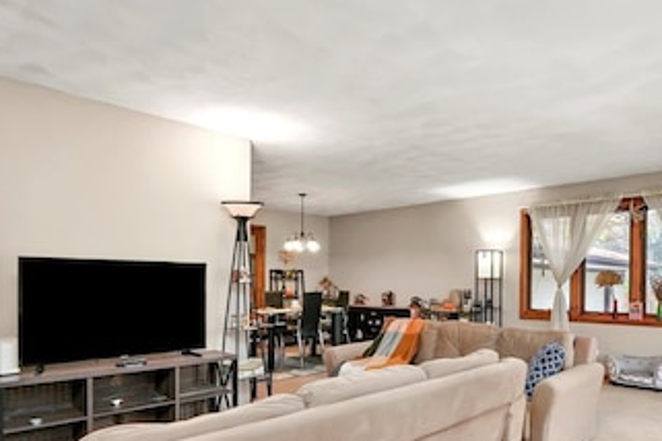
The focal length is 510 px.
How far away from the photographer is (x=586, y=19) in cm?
246

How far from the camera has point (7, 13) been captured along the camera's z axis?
286 centimetres

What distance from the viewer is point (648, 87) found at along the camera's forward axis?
126 inches

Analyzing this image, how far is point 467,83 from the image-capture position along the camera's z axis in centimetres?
335

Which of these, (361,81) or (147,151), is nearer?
(361,81)

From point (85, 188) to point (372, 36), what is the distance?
2428mm

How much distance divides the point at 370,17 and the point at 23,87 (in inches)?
99.6

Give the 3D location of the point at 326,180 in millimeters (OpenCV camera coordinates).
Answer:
(13, -457, 6559)

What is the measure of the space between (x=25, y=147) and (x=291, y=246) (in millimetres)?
4979

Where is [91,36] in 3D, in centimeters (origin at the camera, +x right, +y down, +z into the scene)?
(-122, -94, 303)

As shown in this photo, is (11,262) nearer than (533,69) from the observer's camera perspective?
No

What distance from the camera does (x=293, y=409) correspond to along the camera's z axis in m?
1.65

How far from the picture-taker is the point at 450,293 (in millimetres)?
7620

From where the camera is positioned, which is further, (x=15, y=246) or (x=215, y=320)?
(x=215, y=320)

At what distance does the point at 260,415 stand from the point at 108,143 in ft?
10.2

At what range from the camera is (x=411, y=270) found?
27.3 ft

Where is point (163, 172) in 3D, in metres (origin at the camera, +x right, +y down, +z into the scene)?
(-1.29, -0.35, 4.37)

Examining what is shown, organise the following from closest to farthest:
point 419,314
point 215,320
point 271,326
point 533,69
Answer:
1. point 533,69
2. point 215,320
3. point 271,326
4. point 419,314

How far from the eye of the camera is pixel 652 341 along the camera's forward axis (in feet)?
17.4

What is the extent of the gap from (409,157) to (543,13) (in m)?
2.90

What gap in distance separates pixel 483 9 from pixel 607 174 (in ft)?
13.6

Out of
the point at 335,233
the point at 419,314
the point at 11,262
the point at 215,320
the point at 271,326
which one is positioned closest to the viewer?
the point at 11,262

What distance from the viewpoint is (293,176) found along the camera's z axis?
6.39 m
